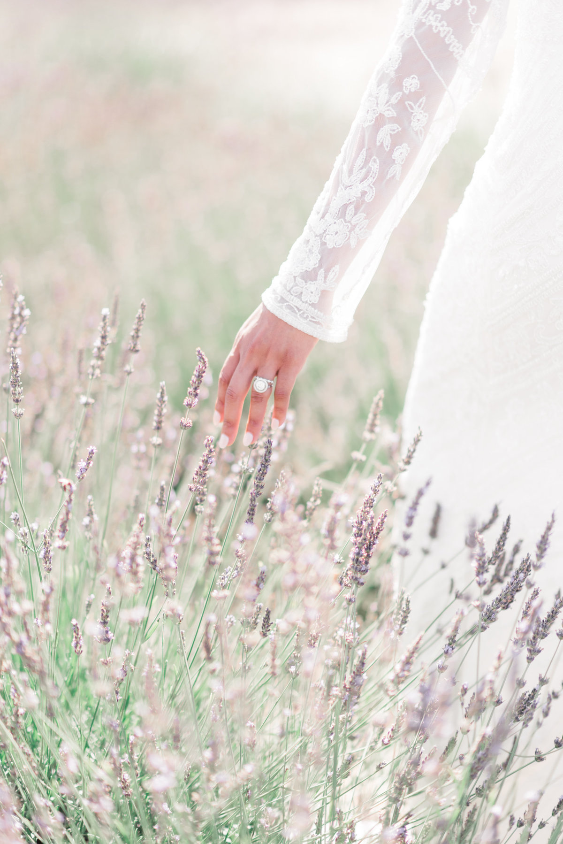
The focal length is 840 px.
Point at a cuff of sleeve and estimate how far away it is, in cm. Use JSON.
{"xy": [300, 321], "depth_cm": 91.3}
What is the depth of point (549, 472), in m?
1.01
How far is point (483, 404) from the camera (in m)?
1.08
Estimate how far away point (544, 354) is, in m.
0.98
